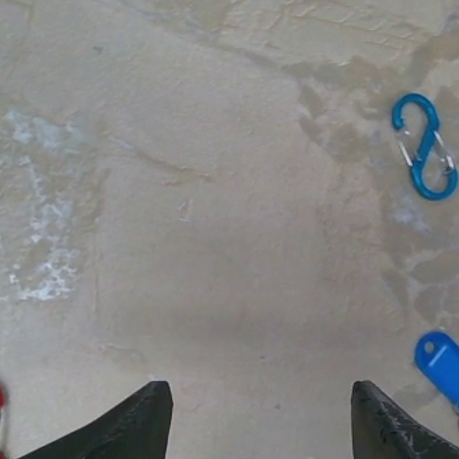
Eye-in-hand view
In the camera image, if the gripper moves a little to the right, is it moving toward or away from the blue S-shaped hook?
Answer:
toward
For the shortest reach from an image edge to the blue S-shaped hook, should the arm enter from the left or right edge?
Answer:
right
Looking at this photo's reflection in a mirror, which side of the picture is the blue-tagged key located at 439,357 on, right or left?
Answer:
left
